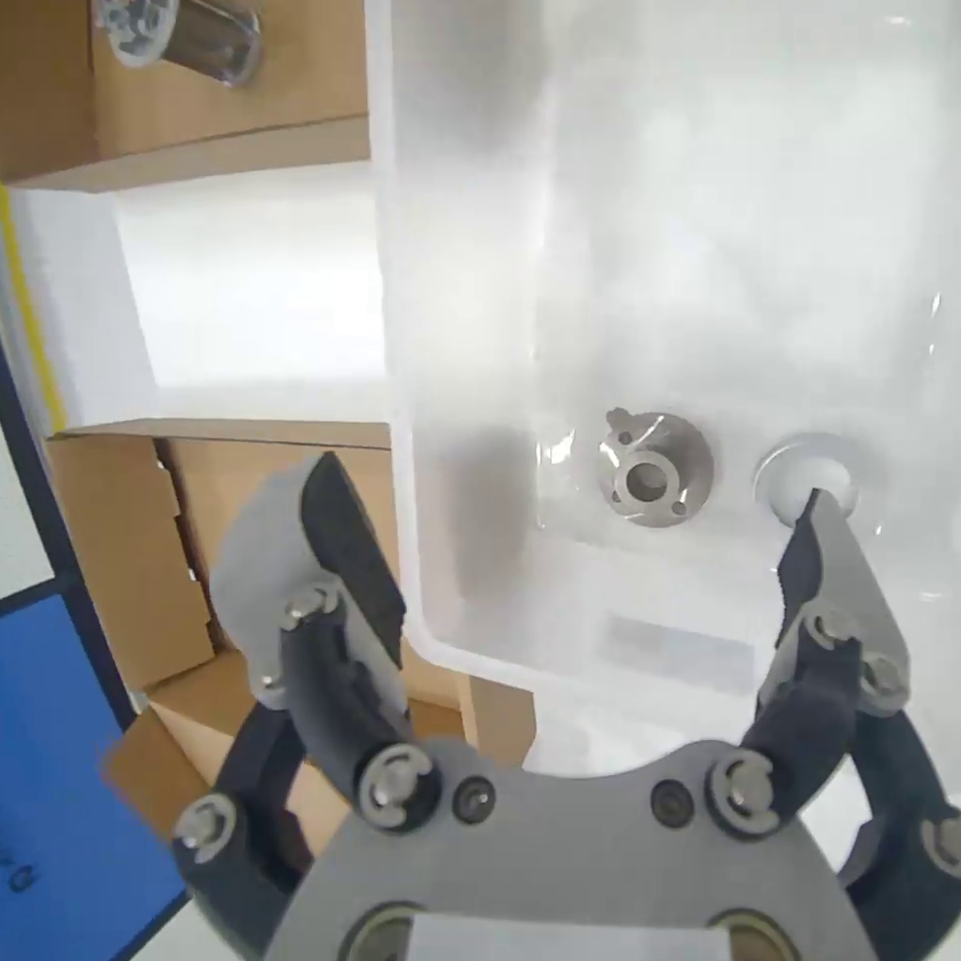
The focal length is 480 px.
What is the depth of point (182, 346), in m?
0.30
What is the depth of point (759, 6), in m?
0.17
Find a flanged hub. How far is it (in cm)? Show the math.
Location: (654, 477)
Edges: (600, 463), (714, 476)
Apparent size = sqrt((714 - 600)**2 + (476 - 463)**2) = 115 px
Actual size ~ 5.2 cm
Depth = focal length * actual size / apparent size = 480 * 5.2 / 115 = 21.7 cm
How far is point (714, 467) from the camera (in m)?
0.22
